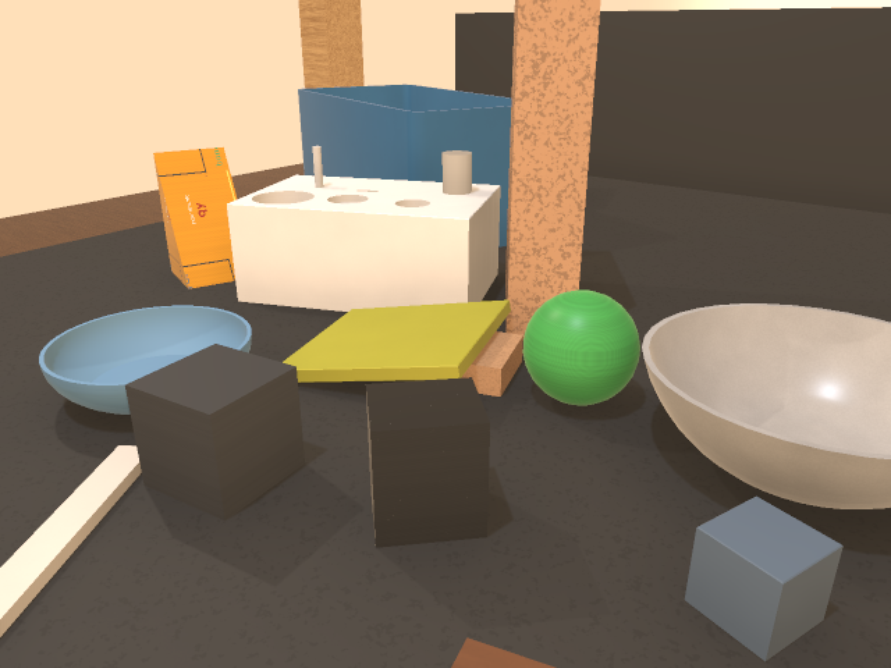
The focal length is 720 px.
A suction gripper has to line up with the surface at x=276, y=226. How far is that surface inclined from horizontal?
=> 90°
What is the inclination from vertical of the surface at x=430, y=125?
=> 0°
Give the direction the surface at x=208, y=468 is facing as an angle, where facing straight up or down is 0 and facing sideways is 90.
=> 90°
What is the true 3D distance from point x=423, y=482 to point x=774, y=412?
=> 7.4 inches
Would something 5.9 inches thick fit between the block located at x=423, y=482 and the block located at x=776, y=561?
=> no
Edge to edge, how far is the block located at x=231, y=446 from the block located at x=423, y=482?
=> 1.4 inches
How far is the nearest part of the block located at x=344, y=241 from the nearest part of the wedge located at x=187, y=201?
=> 0.5 inches
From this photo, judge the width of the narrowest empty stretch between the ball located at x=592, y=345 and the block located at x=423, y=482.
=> 2.5 inches
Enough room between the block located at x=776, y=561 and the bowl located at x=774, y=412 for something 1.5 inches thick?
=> no
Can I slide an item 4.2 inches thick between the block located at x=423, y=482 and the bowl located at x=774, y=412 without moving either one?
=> no
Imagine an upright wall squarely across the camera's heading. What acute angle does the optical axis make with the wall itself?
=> 67°
